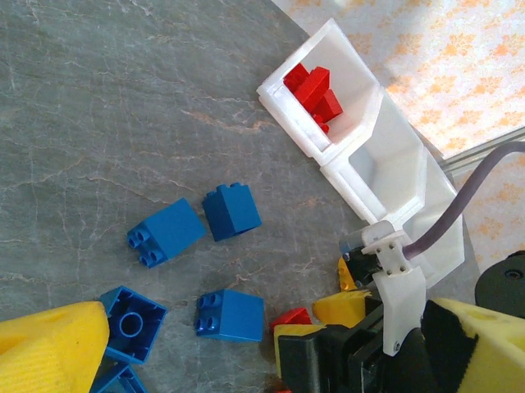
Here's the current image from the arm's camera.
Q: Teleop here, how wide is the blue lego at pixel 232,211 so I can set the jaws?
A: Something like 4.4 cm.
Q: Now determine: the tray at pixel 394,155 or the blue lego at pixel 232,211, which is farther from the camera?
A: The tray is the more distant one.
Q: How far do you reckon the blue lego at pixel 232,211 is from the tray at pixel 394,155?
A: Best guess: 36.5 cm.
